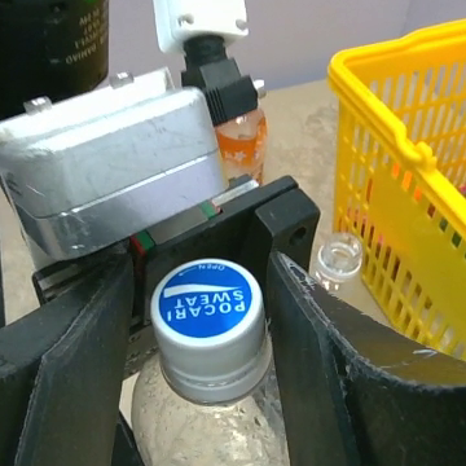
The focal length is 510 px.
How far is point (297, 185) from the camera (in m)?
0.170
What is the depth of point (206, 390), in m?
0.129
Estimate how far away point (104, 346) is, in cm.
10.4
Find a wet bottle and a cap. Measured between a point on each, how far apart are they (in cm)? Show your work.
Wet bottle: at (207, 421), depth ≈ 13.9 cm
Cap: at (207, 303), depth ≈ 12.8 cm
Difference across the image ≈ 3.5 cm
Depth difference = 13.9 - 12.8 = 1.1 cm
Distance = √(difference across the image² + depth difference²) = √(3.5² + 1.1²) = 3.7 cm
